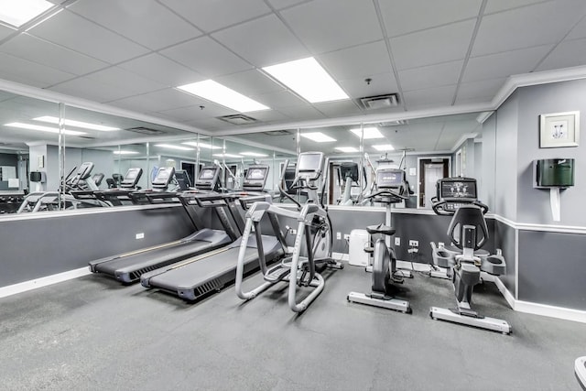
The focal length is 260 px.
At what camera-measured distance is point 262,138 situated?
691 centimetres

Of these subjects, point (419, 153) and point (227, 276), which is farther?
point (419, 153)

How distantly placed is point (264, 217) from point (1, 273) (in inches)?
150

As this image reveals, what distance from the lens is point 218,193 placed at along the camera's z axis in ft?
15.3

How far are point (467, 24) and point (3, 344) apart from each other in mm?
4684

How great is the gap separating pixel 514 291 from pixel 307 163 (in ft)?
9.88

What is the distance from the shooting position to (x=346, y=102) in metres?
4.09

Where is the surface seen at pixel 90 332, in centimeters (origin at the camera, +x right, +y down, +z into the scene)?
(-188, 127, 243)

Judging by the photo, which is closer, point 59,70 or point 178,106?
point 59,70

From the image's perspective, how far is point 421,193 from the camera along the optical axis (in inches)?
357

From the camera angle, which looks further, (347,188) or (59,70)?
(347,188)

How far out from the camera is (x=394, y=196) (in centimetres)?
350

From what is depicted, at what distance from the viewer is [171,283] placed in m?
3.13

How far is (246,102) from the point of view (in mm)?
4207

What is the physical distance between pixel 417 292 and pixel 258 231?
2.24m

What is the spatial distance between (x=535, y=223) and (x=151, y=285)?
4578 millimetres

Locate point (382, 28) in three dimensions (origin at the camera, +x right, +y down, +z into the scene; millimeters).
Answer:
(747, -1394, 2188)

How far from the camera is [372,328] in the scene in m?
2.55

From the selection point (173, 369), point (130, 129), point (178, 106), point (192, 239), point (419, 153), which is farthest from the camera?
point (419, 153)

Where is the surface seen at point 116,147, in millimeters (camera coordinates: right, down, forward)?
(-5641, -1524, 8367)

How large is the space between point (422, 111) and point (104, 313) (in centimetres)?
523

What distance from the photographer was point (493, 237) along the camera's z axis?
384 centimetres

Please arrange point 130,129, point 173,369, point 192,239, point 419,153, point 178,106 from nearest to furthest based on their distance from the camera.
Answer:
point 173,369 < point 178,106 < point 192,239 < point 130,129 < point 419,153
